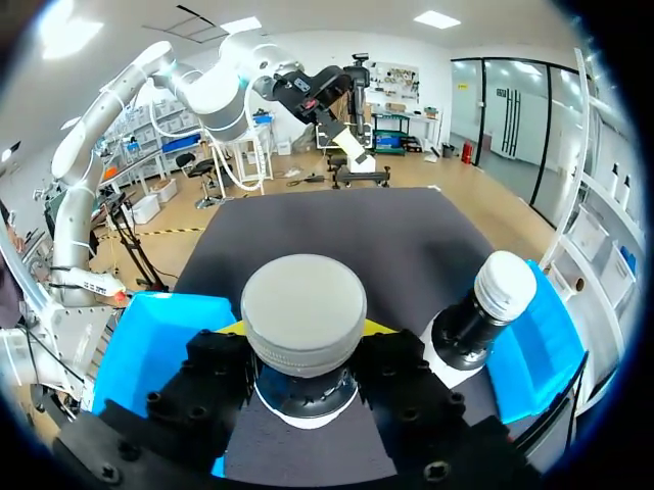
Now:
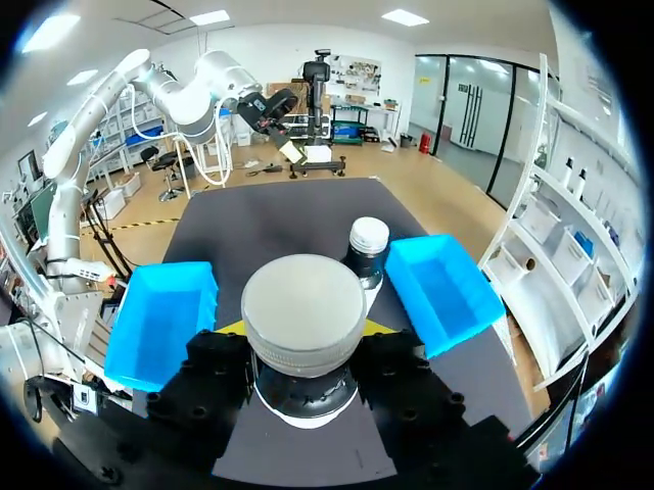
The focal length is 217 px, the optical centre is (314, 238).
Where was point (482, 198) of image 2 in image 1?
[526, 210]
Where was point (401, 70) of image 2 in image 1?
[438, 76]
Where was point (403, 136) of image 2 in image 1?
[445, 145]
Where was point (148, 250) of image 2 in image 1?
[179, 258]
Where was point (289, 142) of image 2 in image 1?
[345, 130]
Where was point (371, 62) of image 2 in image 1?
[408, 69]
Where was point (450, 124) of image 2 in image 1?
[490, 132]
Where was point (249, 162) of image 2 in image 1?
[290, 172]
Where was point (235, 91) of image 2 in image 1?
[269, 69]
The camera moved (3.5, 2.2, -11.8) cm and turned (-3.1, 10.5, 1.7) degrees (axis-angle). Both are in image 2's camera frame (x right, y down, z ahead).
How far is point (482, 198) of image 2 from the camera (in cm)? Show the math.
Same point in image 1: (526, 210)
Lens distortion: too large to triangulate
Depth by eye ≈ 247.2 cm
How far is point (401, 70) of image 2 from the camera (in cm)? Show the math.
Same point in image 1: (438, 76)
Lens distortion: too large to triangulate
Depth by eye ≈ 326.2 cm
